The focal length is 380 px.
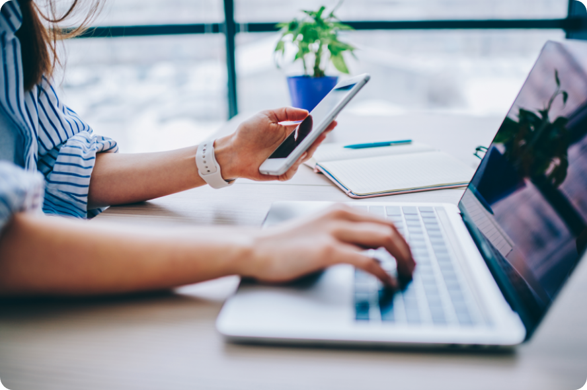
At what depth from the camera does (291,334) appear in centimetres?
30

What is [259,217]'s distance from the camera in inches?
23.1

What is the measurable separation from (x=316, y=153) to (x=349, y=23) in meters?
1.10

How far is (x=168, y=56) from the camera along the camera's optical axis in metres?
2.15

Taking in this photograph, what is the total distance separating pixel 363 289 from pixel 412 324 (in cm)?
6

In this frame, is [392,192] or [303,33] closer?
[392,192]

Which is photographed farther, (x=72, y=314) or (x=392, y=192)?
(x=392, y=192)

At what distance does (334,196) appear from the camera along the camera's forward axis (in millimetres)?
665

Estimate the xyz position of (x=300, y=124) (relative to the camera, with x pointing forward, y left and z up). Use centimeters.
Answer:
(71, -1, 13)

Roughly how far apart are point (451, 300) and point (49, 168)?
2.09ft

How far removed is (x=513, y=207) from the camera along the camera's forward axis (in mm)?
426

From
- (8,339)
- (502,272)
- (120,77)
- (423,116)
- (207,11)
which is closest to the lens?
(8,339)

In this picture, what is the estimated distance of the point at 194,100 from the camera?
2312 millimetres

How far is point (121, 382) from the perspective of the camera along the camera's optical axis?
0.91 feet

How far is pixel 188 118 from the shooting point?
7.92ft

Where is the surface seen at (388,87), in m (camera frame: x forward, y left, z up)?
(2.17, -0.54, 0.62)

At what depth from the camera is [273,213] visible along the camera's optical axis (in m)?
0.55

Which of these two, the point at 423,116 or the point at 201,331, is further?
the point at 423,116

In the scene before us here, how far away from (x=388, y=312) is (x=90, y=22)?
2.37 feet

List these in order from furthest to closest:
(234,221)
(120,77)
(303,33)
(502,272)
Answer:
(120,77)
(303,33)
(234,221)
(502,272)

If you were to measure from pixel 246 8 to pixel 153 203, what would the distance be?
1539mm

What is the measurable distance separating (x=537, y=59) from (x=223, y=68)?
5.57 ft

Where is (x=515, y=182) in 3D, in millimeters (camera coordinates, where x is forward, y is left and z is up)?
(445, -261, 15)
